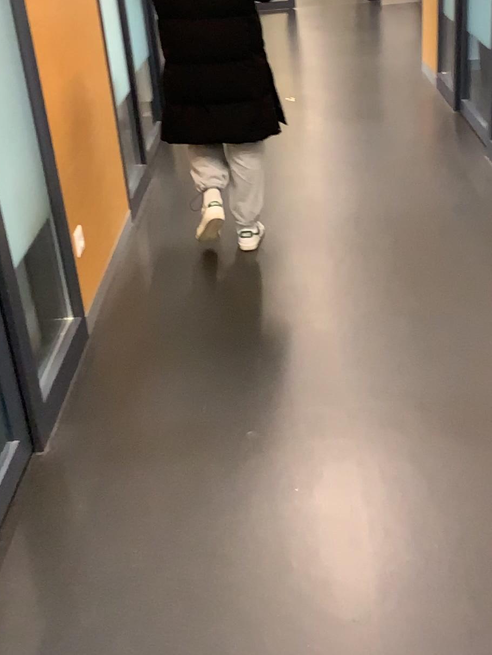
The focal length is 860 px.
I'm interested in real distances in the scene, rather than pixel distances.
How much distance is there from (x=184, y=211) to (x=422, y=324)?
156 centimetres

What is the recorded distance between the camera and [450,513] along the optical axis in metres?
2.13

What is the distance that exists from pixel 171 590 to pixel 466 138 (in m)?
3.49

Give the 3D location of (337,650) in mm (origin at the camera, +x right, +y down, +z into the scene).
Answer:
(188, 659, 1823)

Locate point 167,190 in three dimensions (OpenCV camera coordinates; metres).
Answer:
(-0.40, -0.71, 4.39)

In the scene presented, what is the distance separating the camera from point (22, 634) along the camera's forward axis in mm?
1946

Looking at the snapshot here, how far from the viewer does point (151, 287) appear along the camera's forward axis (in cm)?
341

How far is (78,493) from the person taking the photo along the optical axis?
7.71 ft

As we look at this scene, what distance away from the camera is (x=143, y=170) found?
466 centimetres

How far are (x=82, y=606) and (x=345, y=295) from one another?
1.60 metres

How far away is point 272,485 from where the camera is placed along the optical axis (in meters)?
2.31

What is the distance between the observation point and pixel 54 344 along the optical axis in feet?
9.46

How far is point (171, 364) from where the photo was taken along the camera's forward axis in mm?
2892

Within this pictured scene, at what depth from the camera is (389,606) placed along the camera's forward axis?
190 cm

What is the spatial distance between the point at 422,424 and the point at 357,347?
47cm

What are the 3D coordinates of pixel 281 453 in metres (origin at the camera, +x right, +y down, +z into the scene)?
(0.10, 0.35, 2.42)
